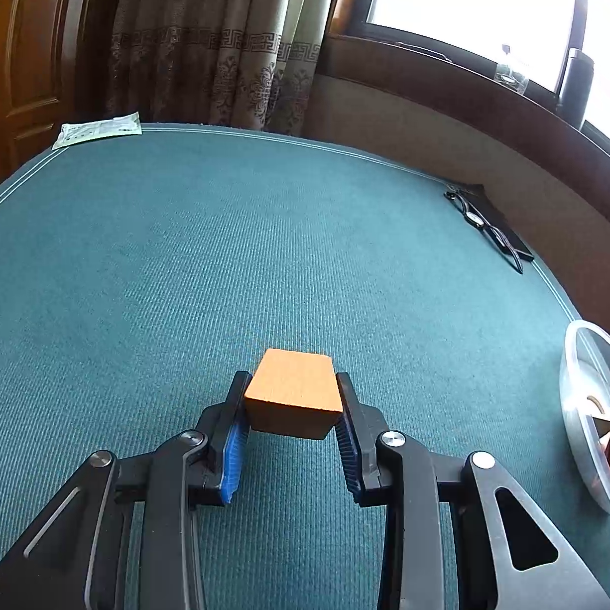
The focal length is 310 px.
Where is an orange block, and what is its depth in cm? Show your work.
Location: (294, 394)
Opposite edges: (245, 387), (341, 400)
Size in the image = √((341 − 245)² + (400 − 387)²) = 97 px
Real size ≈ 3.1 cm
Distance from the camera = focal length × real size / size in the image = 310 × 3.1 / 97 = 9.9 cm
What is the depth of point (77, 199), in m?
0.235
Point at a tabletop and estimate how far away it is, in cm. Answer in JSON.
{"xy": [189, 271], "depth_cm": 19.8}
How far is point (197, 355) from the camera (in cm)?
15.6
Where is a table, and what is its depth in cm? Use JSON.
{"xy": [140, 281], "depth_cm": 18.3}
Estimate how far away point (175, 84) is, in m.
0.599
